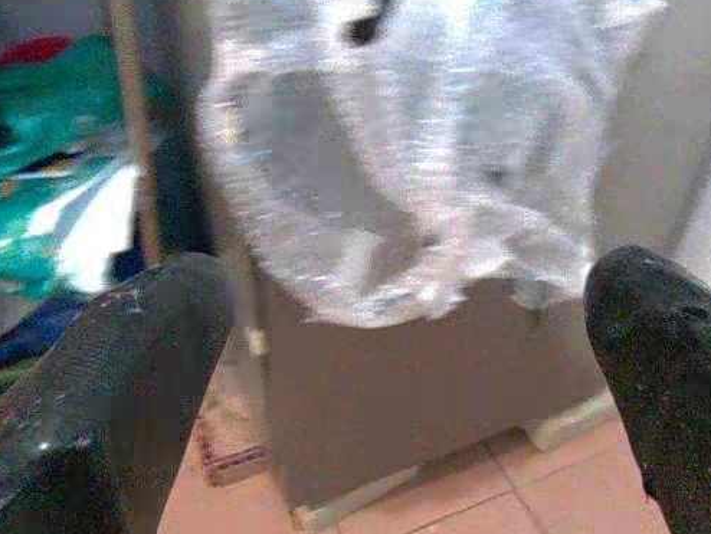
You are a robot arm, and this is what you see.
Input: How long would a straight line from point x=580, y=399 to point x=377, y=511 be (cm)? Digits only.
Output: 36.3
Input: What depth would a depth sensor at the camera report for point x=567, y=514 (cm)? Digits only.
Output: 87.0
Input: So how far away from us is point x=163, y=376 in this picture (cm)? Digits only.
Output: 7.4
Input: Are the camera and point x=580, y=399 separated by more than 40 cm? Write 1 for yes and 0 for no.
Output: 1
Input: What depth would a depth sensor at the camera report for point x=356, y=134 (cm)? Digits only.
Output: 40.2
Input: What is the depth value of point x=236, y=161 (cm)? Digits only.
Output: 42.8
